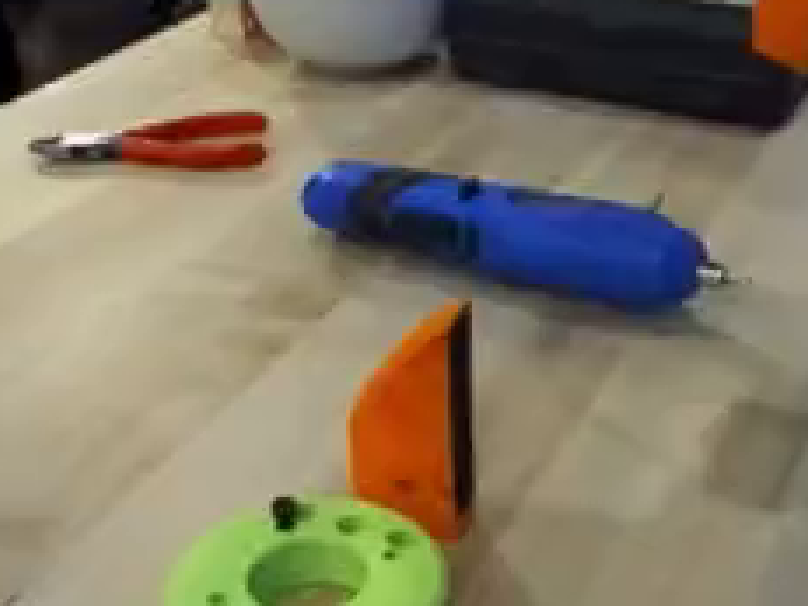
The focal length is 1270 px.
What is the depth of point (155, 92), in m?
0.818
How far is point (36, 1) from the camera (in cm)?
233.2
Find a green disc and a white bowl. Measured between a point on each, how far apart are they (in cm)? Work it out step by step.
Green disc: pixel (327, 558), depth ≈ 41.9 cm
White bowl: pixel (348, 22), depth ≈ 80.3 cm
Offset in the image plane ≈ 31.8 cm
Depth offset = 80.3 - 41.9 = 38.4 cm
Total distance = √(offset in the image plane² + depth offset²) = √(31.8² + 38.4²) = 49.9 cm
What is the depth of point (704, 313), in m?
0.596
